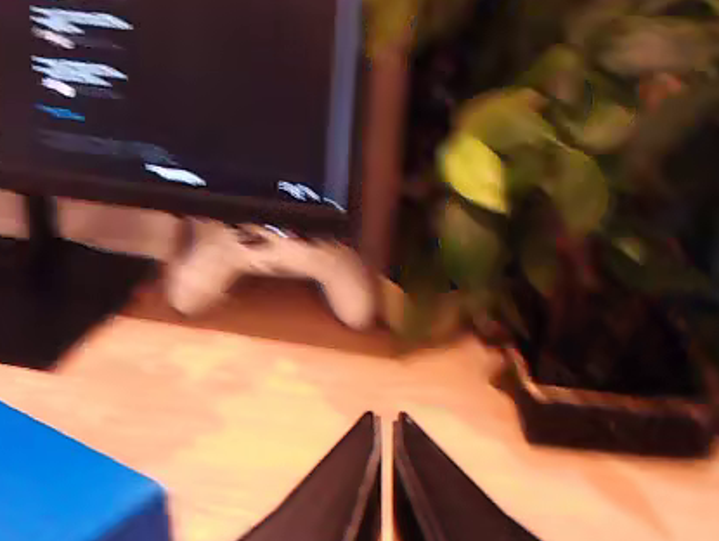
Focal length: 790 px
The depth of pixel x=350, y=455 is 11.2 cm.
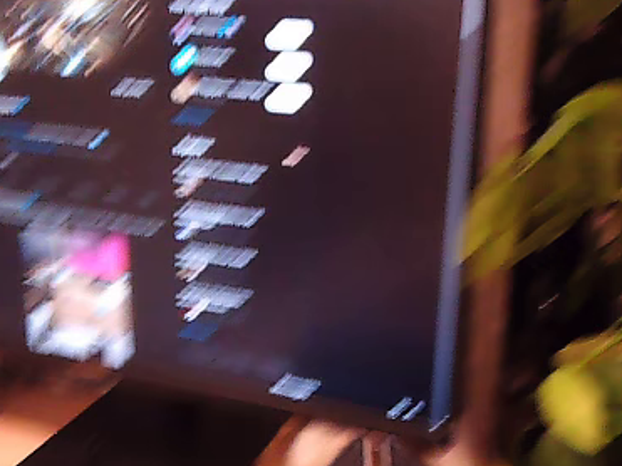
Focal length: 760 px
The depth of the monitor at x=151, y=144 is 51.7 cm.
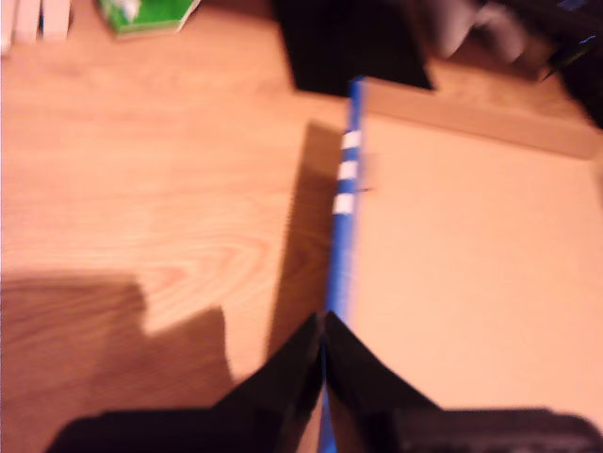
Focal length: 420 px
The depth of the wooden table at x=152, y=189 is 28.7 cm.
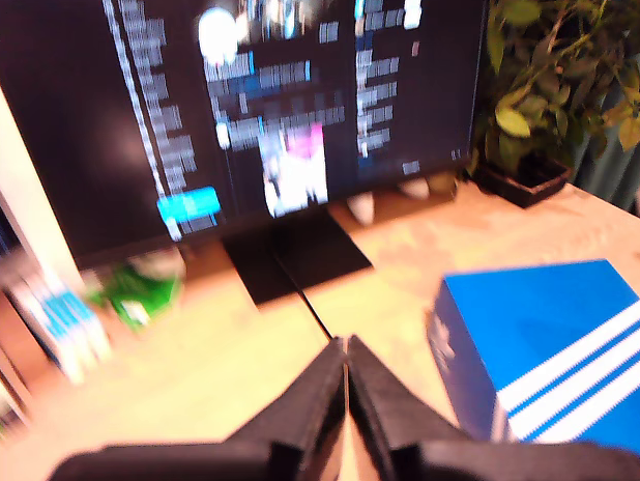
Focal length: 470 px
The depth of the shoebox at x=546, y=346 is 43.3 cm.
